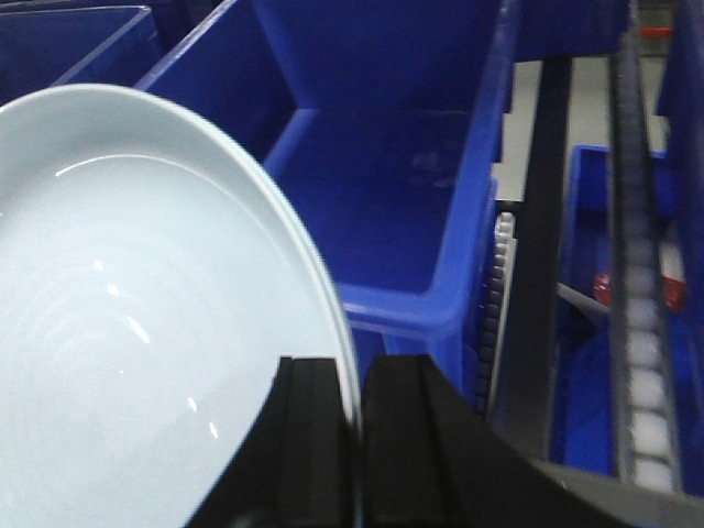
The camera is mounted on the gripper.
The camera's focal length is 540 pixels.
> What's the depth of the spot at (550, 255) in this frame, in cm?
50.5
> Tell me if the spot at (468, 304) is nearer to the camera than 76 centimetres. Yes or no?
yes
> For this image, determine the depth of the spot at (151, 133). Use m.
0.139
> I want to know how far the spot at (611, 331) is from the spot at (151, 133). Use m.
0.439
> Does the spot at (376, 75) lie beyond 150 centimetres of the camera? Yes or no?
no
